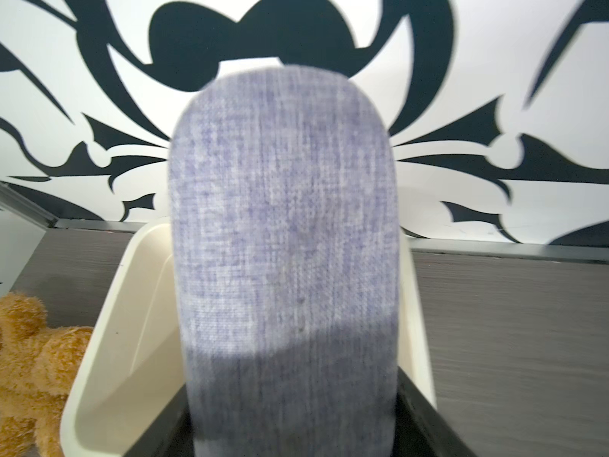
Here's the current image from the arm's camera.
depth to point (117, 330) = 11 inches
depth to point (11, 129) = 15 inches
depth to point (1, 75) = 12 inches
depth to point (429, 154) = 13 inches
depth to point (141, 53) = 11 inches
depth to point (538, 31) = 8 inches
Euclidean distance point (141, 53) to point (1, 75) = 8 inches
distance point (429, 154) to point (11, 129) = 24 inches
